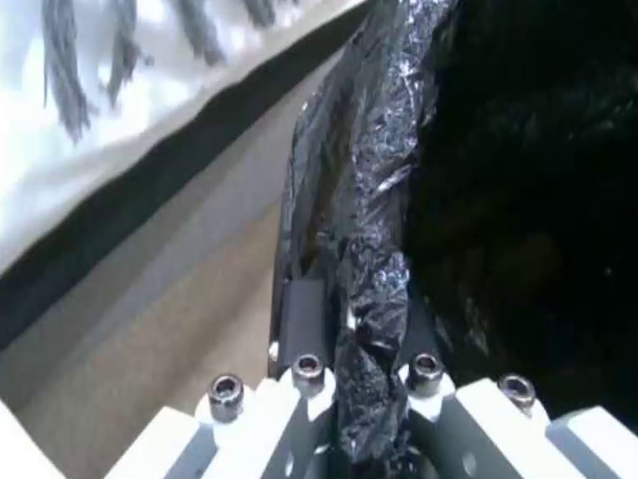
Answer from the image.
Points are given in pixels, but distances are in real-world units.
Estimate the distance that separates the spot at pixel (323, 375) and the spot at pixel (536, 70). 5.1 inches
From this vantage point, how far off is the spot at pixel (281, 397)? 3.4 inches
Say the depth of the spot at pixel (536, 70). 6.5 inches
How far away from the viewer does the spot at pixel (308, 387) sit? 3.7 inches
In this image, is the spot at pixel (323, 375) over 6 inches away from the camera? No
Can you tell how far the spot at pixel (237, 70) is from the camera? 15.0 inches
